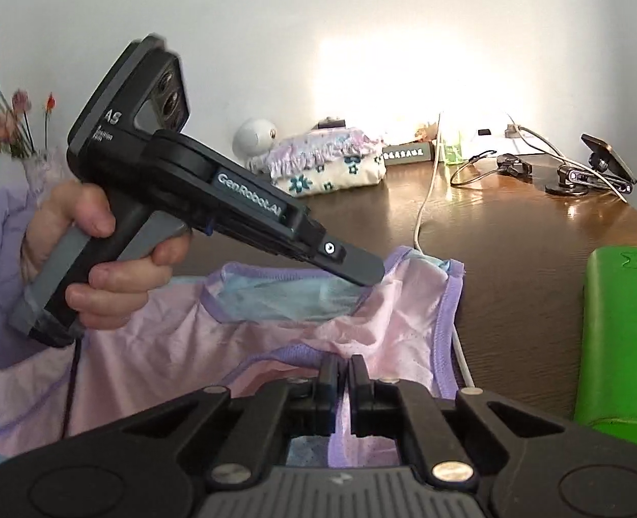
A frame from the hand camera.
1. I need to know which is nearer the camera, the brown wooden table near column 521, row 251 or the phone stand near column 604, row 160.
the brown wooden table
2. If I'm looking through this camera, how far away is the light blue inner panel near column 286, row 299?
approximately 29.7 cm
3. How far off is point column 200, row 28 from whoever took this picture?
approximately 71.6 cm
4. Which is the more distant of point column 333, row 163 and point column 70, row 163?
point column 333, row 163
5. Tell me how far it is between the phone stand near column 604, row 160 and the brown wooden table near column 521, row 251.
approximately 23.4 cm
6. In this photo, does point column 458, row 251 lie less than 40 cm from the point the shot was taken from?
yes
7. Is point column 483, row 318 more than 33 cm from where the picture was taken?
no
8. Can you estimate how far point column 468, row 84 is from the light blue inner panel near column 286, row 299?
approximately 62.0 cm
